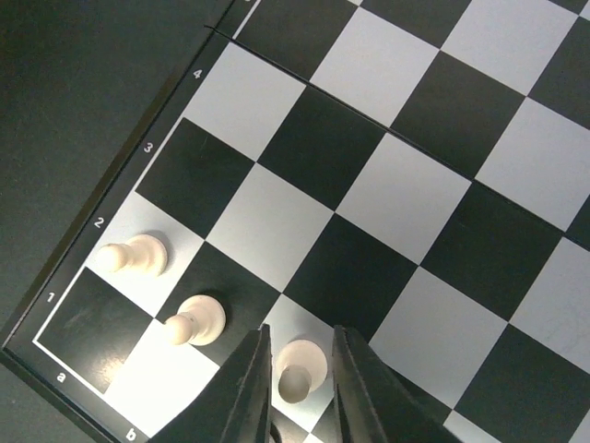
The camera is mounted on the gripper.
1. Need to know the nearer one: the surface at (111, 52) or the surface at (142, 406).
the surface at (142, 406)
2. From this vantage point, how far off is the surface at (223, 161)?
12.4 centimetres
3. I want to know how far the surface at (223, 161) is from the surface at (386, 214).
5.7 centimetres
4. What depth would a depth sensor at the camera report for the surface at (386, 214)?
11.6 centimetres
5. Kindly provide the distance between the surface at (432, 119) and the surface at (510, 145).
2.5 centimetres
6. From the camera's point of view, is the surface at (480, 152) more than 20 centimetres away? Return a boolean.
false
